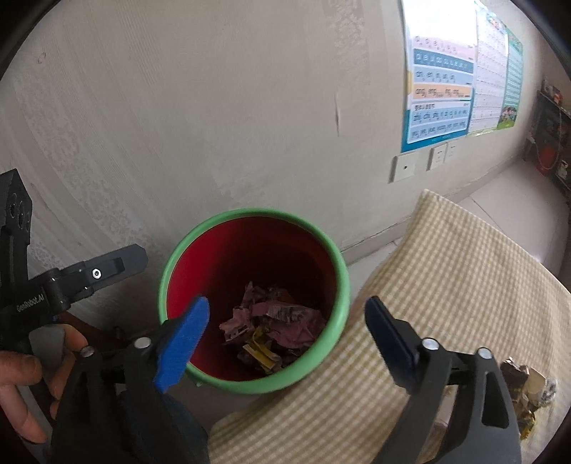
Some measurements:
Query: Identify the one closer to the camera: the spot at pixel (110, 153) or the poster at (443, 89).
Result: the spot at pixel (110, 153)
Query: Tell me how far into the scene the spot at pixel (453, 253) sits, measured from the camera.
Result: 23.9 cm
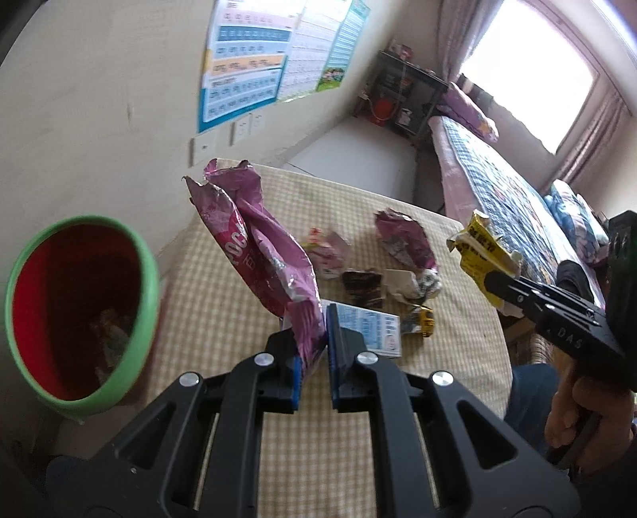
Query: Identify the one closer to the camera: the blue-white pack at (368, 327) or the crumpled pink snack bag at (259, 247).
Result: the crumpled pink snack bag
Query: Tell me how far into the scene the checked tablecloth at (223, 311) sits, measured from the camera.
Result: 24.1 cm
